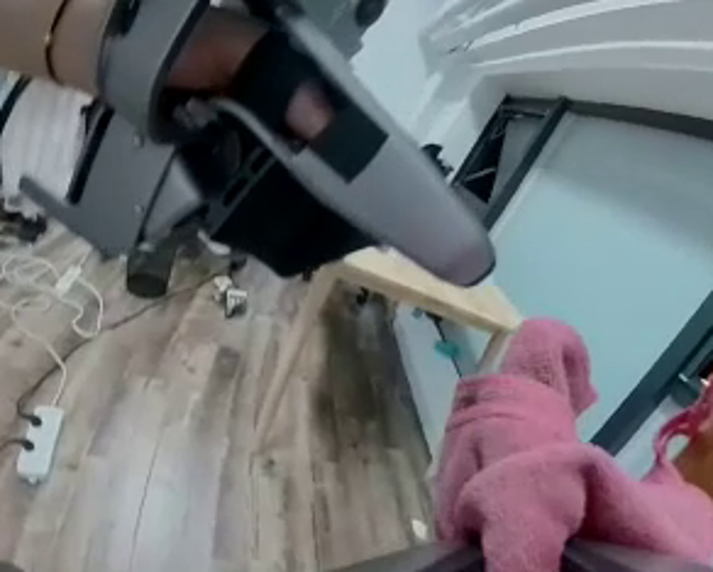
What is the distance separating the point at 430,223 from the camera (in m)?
0.135

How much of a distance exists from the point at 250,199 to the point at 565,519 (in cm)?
16.6

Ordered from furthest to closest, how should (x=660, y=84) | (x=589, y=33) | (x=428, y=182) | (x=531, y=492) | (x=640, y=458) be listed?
(x=589, y=33) → (x=660, y=84) → (x=640, y=458) → (x=428, y=182) → (x=531, y=492)

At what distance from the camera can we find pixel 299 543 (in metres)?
0.936

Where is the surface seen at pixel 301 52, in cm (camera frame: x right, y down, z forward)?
(-2.2, -7.5, 12.3)

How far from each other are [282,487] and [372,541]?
1.065ft

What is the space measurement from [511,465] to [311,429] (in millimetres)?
1384

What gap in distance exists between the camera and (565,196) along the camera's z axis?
64.27 inches

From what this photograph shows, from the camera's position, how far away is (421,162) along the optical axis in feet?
0.419

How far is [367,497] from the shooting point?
1139 millimetres

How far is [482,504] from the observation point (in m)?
0.080

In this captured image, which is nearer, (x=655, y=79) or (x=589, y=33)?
(x=655, y=79)

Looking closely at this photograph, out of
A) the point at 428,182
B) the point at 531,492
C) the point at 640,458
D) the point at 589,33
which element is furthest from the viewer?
the point at 589,33

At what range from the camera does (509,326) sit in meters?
0.977

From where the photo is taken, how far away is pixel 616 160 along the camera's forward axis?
1.387 m

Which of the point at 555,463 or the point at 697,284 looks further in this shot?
the point at 697,284

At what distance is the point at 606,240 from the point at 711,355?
71.9cm

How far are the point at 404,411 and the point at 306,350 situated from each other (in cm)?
53.6

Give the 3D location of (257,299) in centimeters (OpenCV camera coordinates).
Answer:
(-50.8, 6.2, 203.3)

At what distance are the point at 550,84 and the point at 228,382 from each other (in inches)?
85.53

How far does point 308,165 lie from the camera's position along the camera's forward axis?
13.4cm

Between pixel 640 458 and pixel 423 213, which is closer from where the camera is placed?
pixel 423 213

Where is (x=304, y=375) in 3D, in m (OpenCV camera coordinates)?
(-0.234, 0.371, 1.629)
